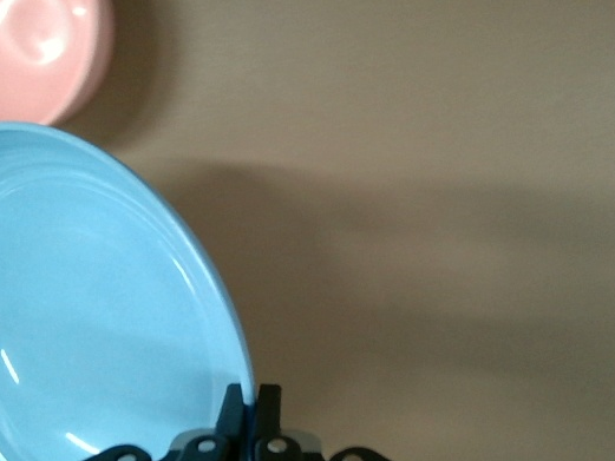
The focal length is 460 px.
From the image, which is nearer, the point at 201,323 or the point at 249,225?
the point at 201,323

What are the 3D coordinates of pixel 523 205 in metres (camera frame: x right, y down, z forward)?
(0.126, -0.014, 0.273)

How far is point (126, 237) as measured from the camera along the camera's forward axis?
0.157 metres

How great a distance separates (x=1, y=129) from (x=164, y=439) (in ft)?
0.405

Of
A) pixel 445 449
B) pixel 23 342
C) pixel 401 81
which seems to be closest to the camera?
pixel 23 342

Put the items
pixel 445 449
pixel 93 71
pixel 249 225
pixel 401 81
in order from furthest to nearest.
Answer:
pixel 445 449
pixel 249 225
pixel 401 81
pixel 93 71

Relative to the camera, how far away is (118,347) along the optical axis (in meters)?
0.163

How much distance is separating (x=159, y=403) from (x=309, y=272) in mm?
144

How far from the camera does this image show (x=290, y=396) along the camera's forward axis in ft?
1.018

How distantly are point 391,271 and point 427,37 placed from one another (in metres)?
0.137

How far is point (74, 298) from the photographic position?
0.544 feet

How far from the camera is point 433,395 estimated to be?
0.302 meters

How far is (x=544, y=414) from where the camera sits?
0.301 meters

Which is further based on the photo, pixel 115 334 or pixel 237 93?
pixel 237 93

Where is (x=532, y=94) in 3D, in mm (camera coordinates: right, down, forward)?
(126, -76, 263)

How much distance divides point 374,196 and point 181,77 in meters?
0.137

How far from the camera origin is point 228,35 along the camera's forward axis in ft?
0.884

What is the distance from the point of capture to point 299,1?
263 mm

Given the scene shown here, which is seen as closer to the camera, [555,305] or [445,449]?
[555,305]

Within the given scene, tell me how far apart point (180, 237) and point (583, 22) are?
0.811ft

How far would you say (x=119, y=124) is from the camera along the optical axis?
0.934ft

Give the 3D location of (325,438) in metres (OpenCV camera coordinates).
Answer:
(0.012, 0.146, 0.315)

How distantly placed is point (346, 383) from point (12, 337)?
0.667 ft
